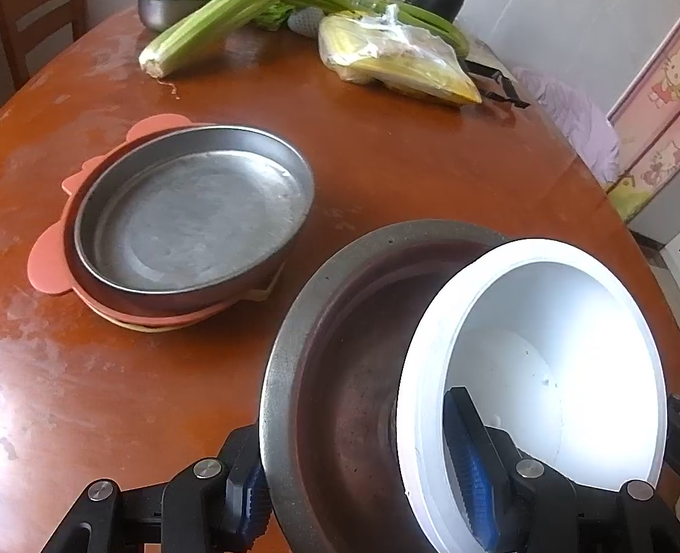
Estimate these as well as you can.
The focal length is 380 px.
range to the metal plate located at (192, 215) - 21 centimetres
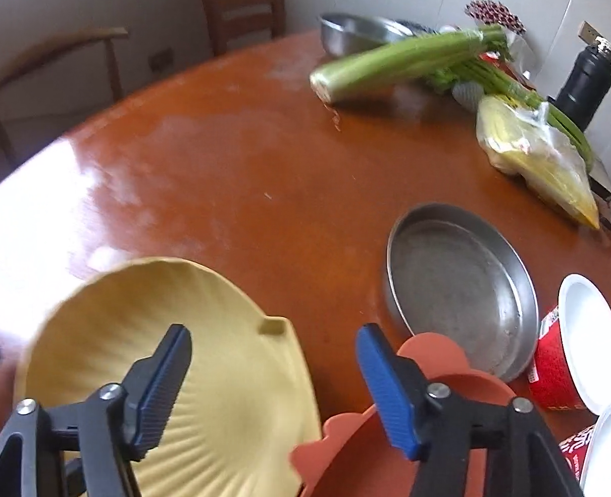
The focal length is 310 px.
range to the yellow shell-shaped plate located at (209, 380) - 14 centimetres
